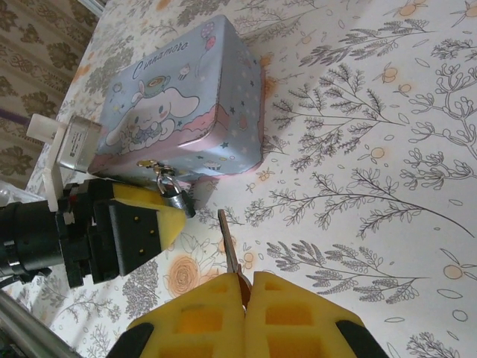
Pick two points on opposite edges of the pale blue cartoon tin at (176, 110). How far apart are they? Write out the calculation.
Real span ≈ 13.3 cm
Edge pixels: (176, 39), (176, 174)
Span in the image = 174 - 39 = 135 px
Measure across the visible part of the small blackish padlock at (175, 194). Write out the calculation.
Real span ≈ 5.4 cm
Edge pixels: (158, 175), (193, 216)
Span in the image = √((193 - 158)² + (216 - 175)²) = 54 px
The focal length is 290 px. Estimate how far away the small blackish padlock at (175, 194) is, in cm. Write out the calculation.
Distance from the camera = focal length × real span / span in the image = 290 × 5.4 / 54 = 29.0 cm
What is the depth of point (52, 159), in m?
0.218
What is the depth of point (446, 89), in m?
0.202
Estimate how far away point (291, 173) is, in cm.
24.9
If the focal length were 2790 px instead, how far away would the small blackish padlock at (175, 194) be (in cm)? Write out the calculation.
Distance from the camera = focal length × real span / span in the image = 2790 × 5.4 / 54 = 279.0 cm
